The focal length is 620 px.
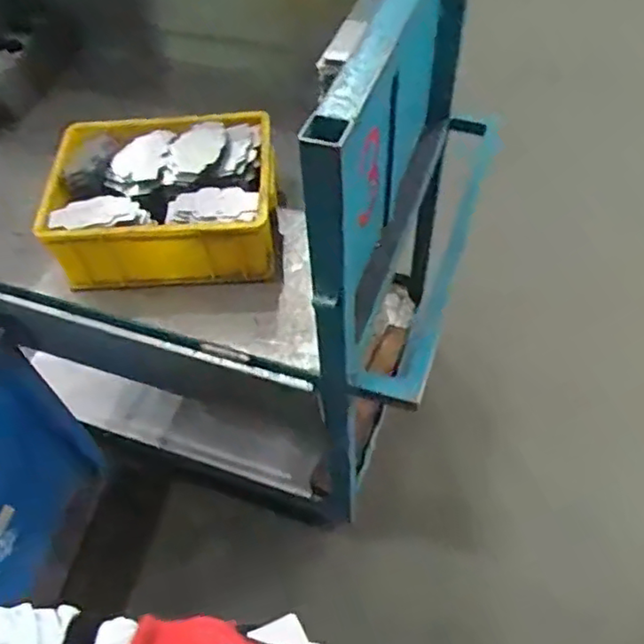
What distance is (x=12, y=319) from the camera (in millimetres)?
1035

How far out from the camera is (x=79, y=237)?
0.906 meters

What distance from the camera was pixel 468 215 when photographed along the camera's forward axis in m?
1.443

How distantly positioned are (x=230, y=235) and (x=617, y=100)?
876mm

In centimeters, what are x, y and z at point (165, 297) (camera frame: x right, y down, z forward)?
(-25.8, -4.0, 101.9)

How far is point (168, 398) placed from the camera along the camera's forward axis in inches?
57.75

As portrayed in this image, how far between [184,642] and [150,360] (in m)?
0.643

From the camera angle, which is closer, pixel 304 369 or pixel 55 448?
pixel 304 369

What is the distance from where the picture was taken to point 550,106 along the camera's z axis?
1.247 m

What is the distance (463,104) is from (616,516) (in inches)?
47.09

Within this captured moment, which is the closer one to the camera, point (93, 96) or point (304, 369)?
point (304, 369)

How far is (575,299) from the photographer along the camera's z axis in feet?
5.118

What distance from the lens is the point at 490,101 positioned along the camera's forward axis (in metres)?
1.215

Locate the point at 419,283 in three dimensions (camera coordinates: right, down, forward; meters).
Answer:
(0.254, -0.101, 1.612)

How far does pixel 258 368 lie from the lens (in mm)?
897

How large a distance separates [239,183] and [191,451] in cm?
72.8

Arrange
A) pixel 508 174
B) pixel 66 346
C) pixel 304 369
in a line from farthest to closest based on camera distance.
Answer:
pixel 508 174 → pixel 66 346 → pixel 304 369

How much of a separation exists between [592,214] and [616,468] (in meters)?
0.723

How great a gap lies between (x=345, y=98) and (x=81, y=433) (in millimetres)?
1119

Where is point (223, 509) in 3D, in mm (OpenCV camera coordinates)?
(-297, 568, 1870)

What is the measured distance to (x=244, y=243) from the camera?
0.942m

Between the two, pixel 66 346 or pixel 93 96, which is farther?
pixel 93 96

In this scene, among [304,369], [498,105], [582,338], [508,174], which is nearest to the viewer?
[304,369]
